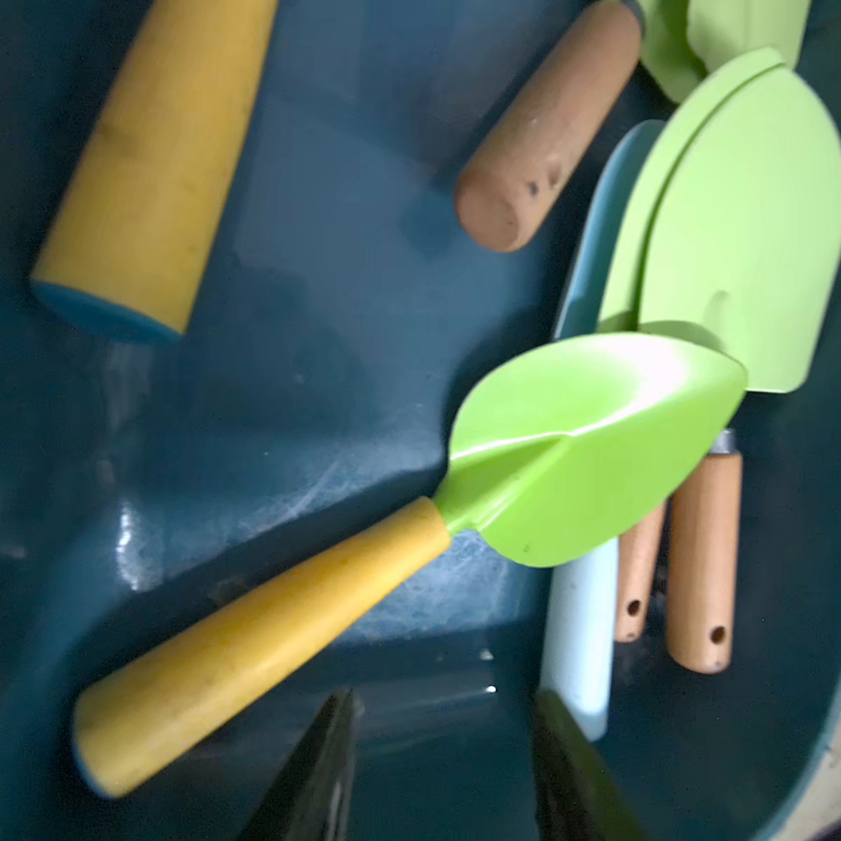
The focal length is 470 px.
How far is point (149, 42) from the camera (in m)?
0.085
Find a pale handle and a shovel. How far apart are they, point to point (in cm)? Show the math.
Pale handle: pixel (174, 693), depth ~ 12.0 cm
Shovel: pixel (595, 418), depth ~ 15.7 cm
Difference across the image ~ 13.6 cm
Depth difference = 15.7 - 12.0 = 3.7 cm
Straight-line distance = sqrt(difference across the image**2 + depth difference**2) = sqrt(13.6**2 + 3.7**2) = 14.1 cm
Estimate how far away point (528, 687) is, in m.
0.188
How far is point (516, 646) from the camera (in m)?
0.189
